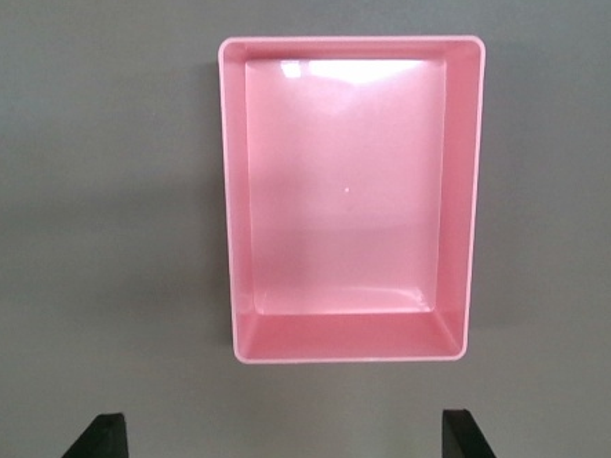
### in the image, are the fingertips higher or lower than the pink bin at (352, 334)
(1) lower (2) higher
(1) lower

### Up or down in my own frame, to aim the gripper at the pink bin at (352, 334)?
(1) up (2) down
(2) down

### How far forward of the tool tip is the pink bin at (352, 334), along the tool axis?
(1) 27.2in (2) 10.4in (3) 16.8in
(3) 16.8in

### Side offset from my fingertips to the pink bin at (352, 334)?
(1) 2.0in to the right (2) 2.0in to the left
(1) 2.0in to the right

